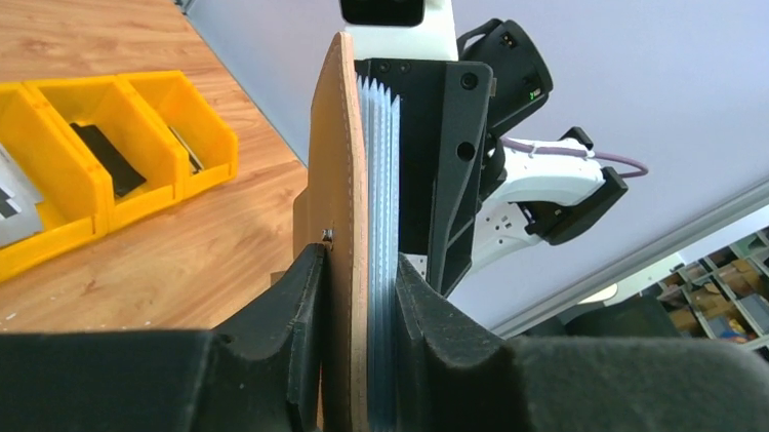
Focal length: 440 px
<question>left/right distance from the fingertips to the leather at (329,207)</question>
<answer>Left 1.0 centimeters</answer>
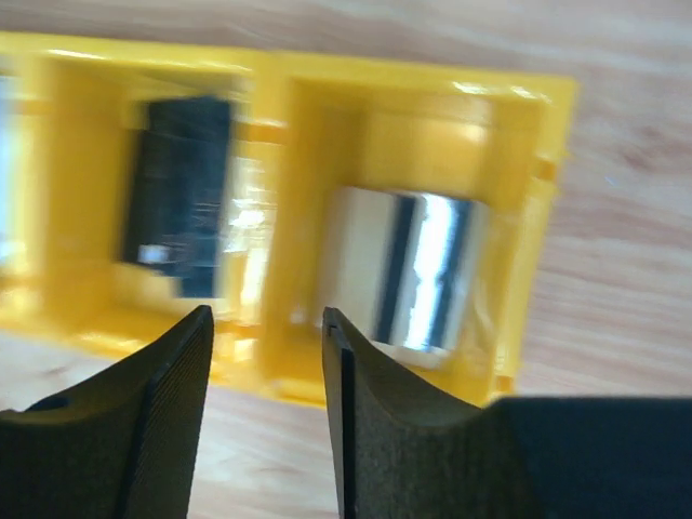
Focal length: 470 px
<question>left/right distance from the fingertips to the yellow three-compartment bin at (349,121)
[A] right 4.0 centimeters
[B] left 4.0 centimeters</question>
<answer>A</answer>
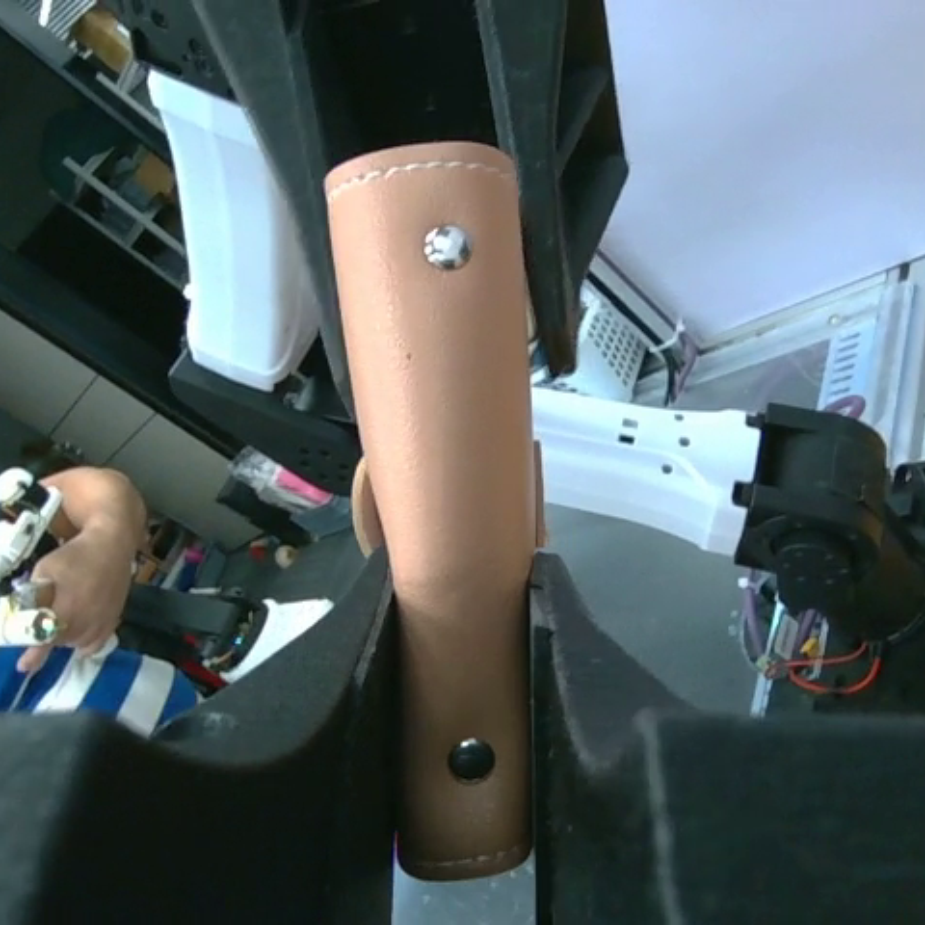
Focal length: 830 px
<question>left/right distance from the fingertips to the small metal stud at (448,245)</question>
<answer>Left 0.3 centimeters</answer>
